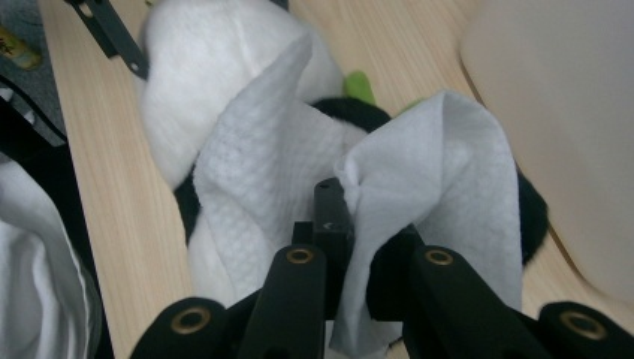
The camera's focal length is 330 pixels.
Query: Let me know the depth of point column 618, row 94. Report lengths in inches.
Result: 6.5 in
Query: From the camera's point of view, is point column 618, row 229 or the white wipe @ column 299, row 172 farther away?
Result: point column 618, row 229
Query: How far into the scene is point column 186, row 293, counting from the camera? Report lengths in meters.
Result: 0.229 m
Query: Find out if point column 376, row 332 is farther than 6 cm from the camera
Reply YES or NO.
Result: YES
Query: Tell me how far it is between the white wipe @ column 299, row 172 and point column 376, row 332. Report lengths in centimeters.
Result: 5.1 cm
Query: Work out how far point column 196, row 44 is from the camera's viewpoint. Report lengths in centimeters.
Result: 14.1 cm
